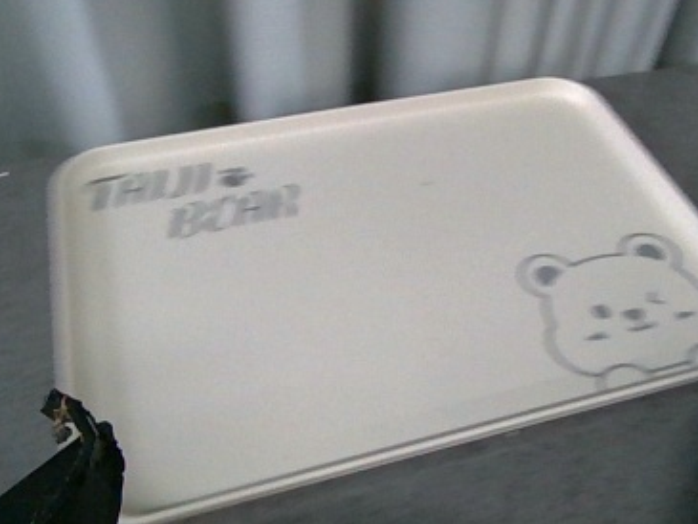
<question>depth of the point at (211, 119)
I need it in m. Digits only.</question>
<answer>0.592</answer>
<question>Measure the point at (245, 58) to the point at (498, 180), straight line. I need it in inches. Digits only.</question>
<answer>7.9</answer>
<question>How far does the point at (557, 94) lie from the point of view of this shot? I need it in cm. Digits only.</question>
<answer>59.2</answer>
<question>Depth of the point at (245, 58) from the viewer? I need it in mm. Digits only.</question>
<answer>558</answer>
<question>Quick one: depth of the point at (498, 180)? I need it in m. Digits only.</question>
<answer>0.532</answer>
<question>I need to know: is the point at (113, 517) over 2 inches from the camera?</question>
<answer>yes</answer>
